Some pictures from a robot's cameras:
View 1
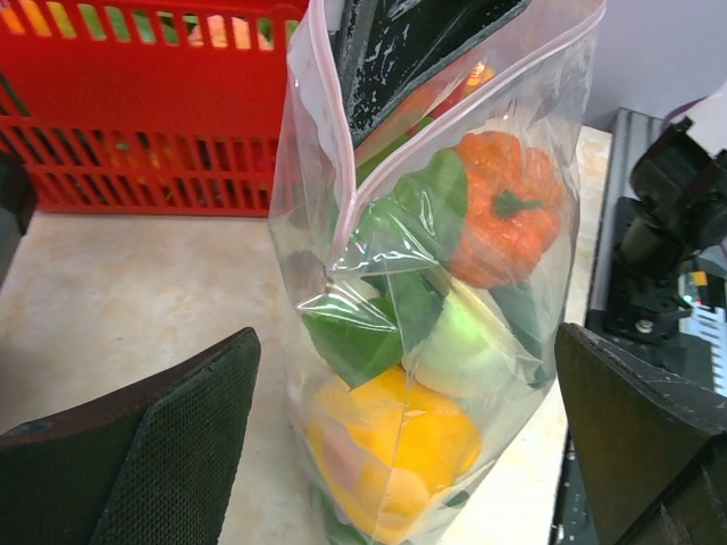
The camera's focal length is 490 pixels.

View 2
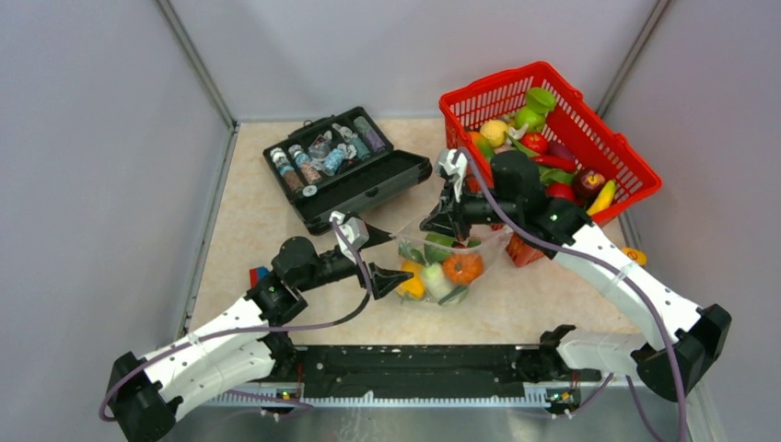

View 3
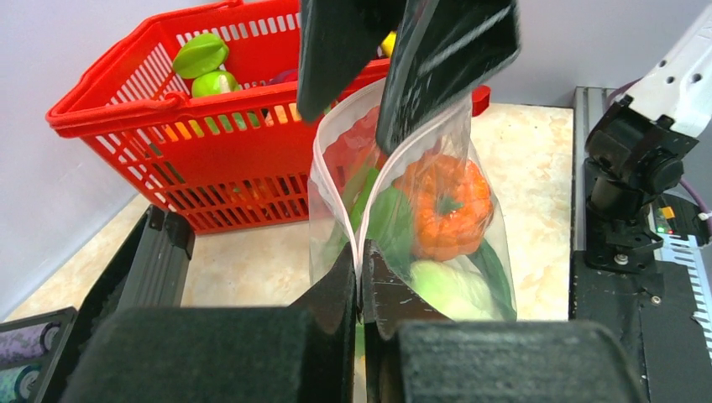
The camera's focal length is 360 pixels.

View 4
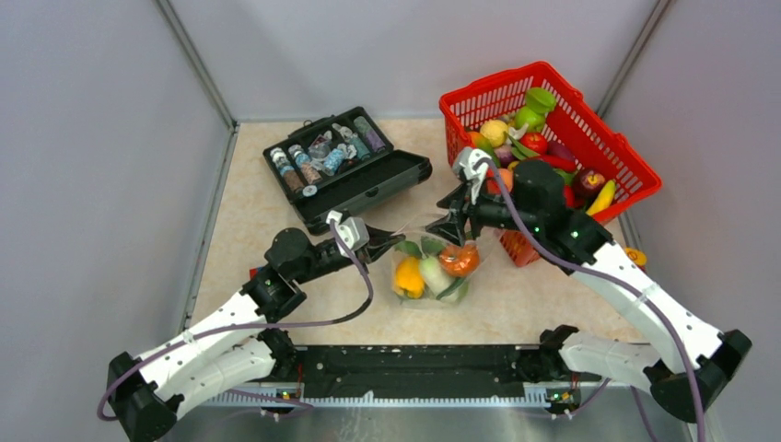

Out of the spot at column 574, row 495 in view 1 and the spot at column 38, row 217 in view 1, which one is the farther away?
The spot at column 38, row 217 in view 1
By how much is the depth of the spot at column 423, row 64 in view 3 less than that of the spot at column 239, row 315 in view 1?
28.6cm
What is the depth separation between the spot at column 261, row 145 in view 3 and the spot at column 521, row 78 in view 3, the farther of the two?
28.8cm
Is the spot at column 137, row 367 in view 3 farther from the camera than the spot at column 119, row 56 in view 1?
No
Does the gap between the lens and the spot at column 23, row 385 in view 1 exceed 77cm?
No
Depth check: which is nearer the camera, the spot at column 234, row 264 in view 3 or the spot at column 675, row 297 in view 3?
The spot at column 675, row 297 in view 3
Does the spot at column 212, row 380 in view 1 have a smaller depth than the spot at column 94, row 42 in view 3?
Yes
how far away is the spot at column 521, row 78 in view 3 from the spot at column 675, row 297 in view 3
47.5cm
